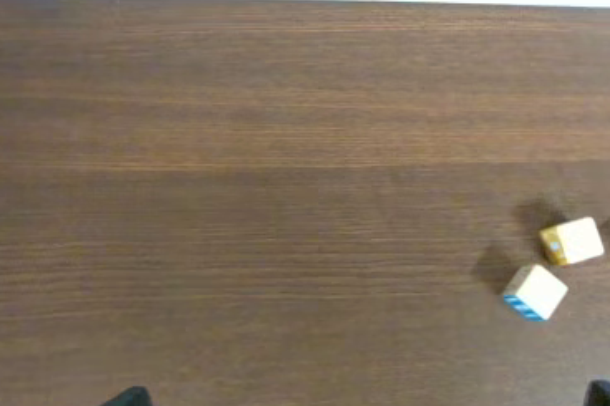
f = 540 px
(1) The block at (534, 290): how wide? Roughly is fine.
Solution: Around 4 cm
